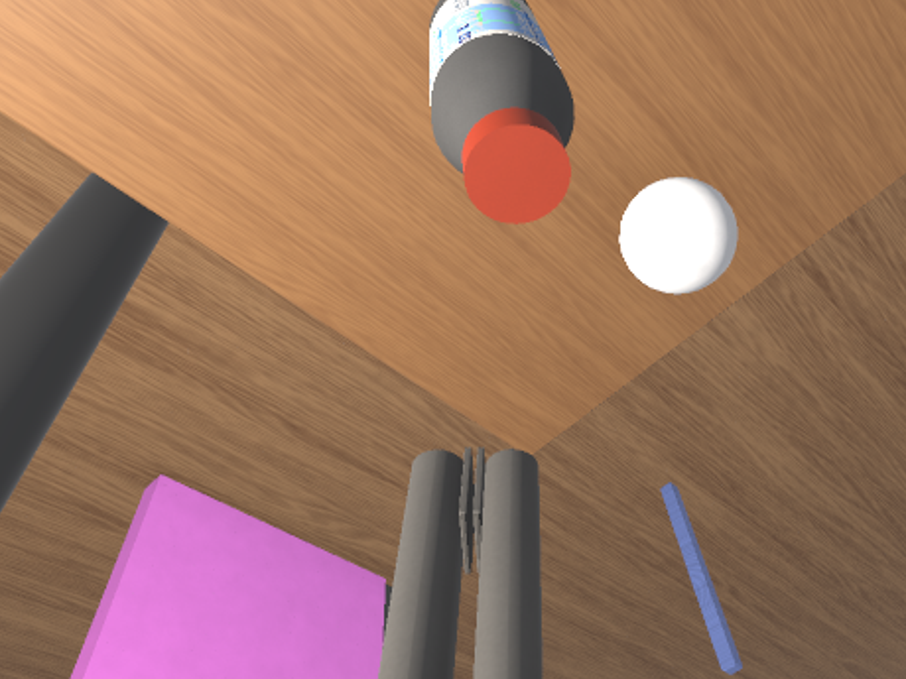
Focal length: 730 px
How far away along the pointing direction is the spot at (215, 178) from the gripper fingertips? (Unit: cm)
22 centimeters.
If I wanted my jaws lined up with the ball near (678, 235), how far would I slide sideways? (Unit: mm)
Right: 77 millimeters.
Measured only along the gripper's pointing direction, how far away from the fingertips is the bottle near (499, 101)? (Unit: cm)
12 centimeters.
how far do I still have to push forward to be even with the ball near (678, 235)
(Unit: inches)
8 inches.
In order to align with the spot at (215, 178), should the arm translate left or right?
Left.
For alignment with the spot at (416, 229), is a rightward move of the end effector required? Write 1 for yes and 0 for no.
0
